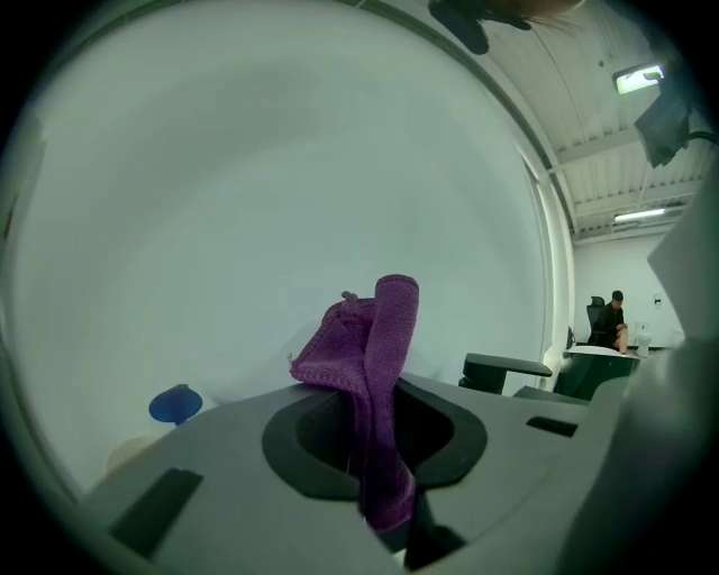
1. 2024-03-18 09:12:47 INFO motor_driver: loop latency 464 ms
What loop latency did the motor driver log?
The motor driver logged a loop latency of 464 ms.
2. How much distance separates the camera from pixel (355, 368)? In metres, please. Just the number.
0.085
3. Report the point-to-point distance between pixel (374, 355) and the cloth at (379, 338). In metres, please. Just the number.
0.009
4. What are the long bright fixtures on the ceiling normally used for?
They are normally used for lighting the room.
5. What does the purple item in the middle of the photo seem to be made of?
It seems to be made of a soft, textured fabric.
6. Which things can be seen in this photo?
In view are a purple cloth, a grey and black gripper, a blue rounded object, a white wall, ceiling lights and a person sitting on a chair.
